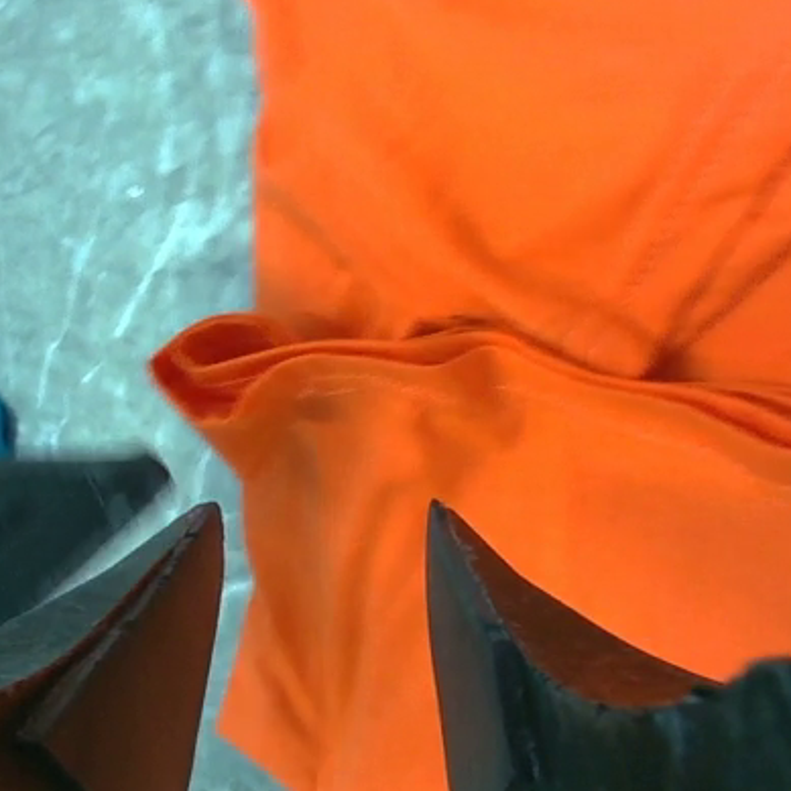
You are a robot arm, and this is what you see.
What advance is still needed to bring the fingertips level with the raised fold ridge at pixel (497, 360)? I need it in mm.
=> 58 millimeters.
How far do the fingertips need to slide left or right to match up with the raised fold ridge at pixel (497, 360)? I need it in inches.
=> 1.6 inches right.
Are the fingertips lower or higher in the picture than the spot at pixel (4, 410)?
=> Lower.
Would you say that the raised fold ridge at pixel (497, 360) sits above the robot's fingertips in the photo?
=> Yes.
